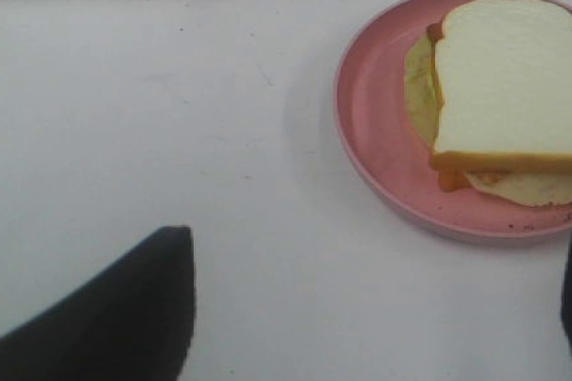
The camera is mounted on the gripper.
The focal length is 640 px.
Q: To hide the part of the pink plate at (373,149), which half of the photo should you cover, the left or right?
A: Right.
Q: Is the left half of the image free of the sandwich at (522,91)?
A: Yes.
